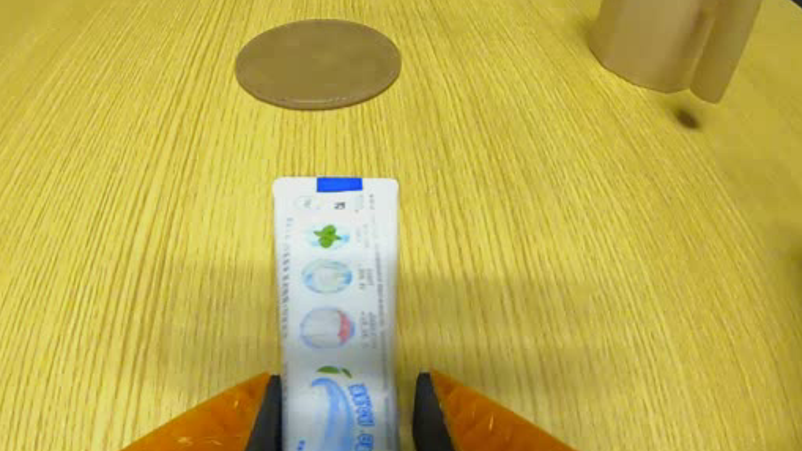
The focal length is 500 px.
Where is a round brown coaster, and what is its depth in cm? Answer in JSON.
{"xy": [317, 63], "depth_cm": 26.4}
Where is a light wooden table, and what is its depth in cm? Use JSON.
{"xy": [16, 235], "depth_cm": 18.2}
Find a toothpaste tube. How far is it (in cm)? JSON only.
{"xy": [334, 346], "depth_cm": 13.1}
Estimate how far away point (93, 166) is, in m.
0.211
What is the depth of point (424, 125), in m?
0.233
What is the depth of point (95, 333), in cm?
15.5
